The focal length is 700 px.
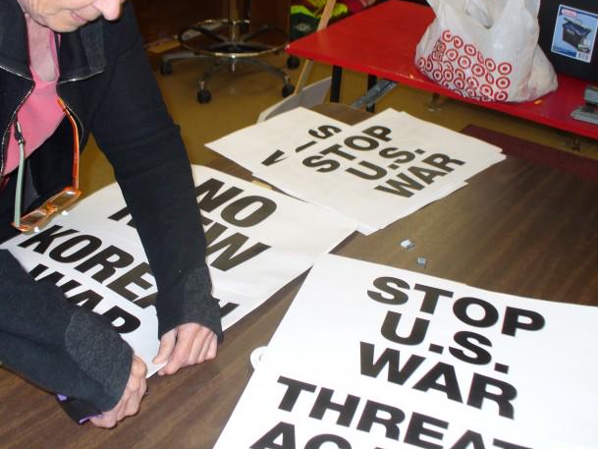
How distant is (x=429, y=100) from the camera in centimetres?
342

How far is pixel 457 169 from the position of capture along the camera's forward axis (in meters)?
1.23

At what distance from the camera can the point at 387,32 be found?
199 centimetres

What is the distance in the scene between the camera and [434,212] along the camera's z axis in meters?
1.11

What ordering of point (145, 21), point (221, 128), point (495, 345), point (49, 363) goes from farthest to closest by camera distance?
1. point (145, 21)
2. point (221, 128)
3. point (495, 345)
4. point (49, 363)

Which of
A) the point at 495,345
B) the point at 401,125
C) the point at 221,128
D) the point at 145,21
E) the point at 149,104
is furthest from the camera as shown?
the point at 145,21

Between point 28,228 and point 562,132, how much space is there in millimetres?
2748

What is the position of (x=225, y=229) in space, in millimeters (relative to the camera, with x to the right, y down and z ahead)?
(-111, 7, 1048)

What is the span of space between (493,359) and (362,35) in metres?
1.32

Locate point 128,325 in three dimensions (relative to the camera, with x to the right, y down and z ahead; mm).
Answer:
(-210, 124, 854)

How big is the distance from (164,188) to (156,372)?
297 millimetres

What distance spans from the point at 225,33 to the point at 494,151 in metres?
3.01

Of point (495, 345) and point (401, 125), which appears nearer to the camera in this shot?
point (495, 345)

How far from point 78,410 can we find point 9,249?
35 cm

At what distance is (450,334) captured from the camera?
862 mm

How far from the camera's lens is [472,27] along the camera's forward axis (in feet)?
5.27

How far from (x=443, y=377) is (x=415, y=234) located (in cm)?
30

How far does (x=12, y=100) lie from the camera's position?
0.88 metres

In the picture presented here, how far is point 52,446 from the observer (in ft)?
2.23

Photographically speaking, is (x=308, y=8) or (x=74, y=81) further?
(x=308, y=8)

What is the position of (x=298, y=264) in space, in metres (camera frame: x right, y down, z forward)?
(0.00, 0.06, 0.97)

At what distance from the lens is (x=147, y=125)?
3.33 feet

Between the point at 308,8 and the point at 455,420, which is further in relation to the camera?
the point at 308,8
